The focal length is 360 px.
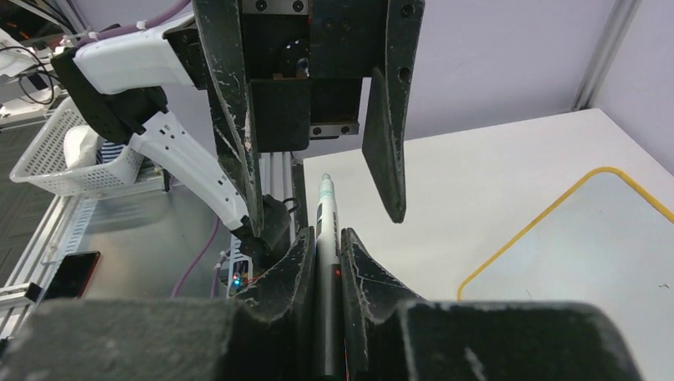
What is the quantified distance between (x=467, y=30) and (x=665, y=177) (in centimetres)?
47.0

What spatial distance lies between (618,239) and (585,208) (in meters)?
0.05

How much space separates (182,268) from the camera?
0.68 metres

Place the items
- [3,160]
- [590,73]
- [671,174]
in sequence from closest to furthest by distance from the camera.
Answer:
[671,174]
[590,73]
[3,160]

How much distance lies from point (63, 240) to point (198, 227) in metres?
0.31

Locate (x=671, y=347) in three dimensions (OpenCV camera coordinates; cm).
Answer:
(30.4, 14.3, 32.9)

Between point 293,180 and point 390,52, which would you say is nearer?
point 390,52

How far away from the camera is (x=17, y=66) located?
0.52m

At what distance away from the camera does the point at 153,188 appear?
850mm

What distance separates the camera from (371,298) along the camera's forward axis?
0.251ft

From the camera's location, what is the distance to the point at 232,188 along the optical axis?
0.54 meters

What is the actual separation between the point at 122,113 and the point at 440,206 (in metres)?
0.56

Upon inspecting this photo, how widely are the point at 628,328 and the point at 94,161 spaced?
1.00 metres

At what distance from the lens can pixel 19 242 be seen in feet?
6.53

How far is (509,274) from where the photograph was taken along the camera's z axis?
489 millimetres

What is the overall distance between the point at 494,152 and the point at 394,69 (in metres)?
0.67

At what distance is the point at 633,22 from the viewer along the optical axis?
721 mm

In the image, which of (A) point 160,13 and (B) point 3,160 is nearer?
(A) point 160,13

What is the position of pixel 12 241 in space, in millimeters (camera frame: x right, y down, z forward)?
(-1839, 289, 2004)

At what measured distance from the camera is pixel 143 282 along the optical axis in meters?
0.67

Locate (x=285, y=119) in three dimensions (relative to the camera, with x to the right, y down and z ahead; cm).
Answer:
(-3.3, -4.5, 22.9)

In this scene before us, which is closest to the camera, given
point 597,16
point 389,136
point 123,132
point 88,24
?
point 389,136

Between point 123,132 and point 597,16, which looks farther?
point 597,16
